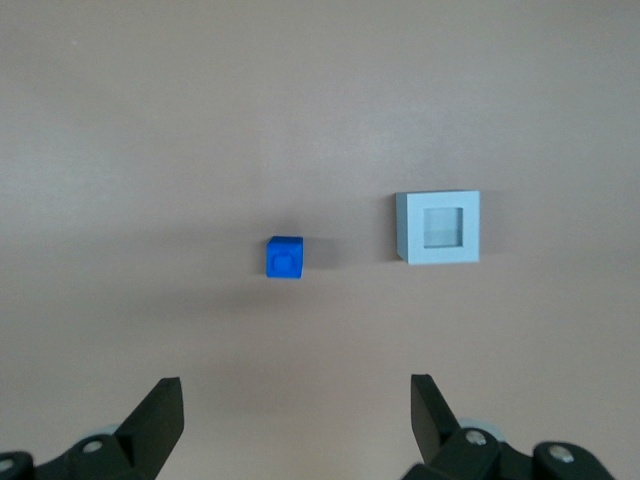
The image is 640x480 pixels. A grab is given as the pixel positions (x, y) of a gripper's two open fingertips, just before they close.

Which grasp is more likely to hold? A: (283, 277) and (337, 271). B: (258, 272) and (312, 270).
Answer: B

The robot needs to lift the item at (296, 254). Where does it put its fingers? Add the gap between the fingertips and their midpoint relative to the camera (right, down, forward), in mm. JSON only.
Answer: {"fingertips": [[261, 258], [311, 258]], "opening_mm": 68, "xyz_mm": [-52, 24, 524]}

